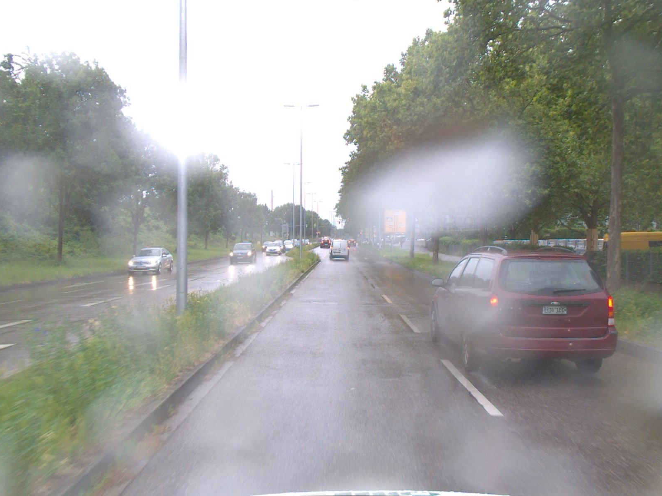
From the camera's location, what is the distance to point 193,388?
6842mm

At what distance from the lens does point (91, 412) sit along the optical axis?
15.1 ft

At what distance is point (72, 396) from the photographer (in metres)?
4.33

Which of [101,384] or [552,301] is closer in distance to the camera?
[101,384]

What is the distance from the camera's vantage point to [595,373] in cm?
777

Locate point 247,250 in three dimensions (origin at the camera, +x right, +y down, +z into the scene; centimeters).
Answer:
(-672, 20, 5414)

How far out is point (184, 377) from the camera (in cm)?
691

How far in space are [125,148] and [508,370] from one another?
36852 mm

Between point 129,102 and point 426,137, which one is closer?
point 426,137

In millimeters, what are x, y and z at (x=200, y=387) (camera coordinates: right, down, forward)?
(-1354, 1390, 7025)

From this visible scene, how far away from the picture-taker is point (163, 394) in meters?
5.78

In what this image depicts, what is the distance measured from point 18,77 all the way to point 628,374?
27703 millimetres

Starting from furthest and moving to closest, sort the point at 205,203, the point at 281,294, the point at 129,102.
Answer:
the point at 205,203, the point at 129,102, the point at 281,294

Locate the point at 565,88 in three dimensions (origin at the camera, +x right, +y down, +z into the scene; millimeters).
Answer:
(6428, -4166, 18055)

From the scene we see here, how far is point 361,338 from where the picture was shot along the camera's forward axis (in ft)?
35.8

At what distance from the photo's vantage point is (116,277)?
38.7 metres

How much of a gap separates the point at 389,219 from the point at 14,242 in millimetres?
44294

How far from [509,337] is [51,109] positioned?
132ft

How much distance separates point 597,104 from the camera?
18.7 m

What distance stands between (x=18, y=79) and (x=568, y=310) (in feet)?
88.7

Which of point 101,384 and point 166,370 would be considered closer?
point 101,384

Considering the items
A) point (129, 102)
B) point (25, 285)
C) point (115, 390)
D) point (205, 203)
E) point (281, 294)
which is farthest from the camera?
point (205, 203)

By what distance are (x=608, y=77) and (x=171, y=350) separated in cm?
1192
